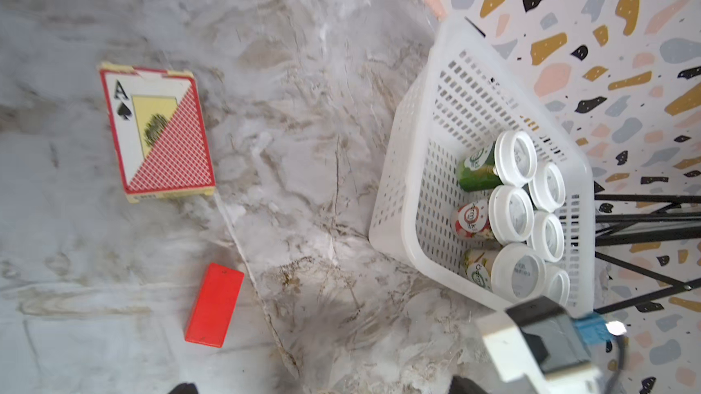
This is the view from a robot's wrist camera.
Tell me if the small red block at (213, 309) would slide into a 60 millimeters opening without touching the sides. Reply YES or NO.
YES
Between the small red block at (213, 309) and the yogurt cup at (502, 163), what's closest to the camera? Reply in plain English.
The small red block, by the look of it.
How long is the playing-card box at (159, 134), measured along its longest visible side? Reply in plain English.
96 millimeters.
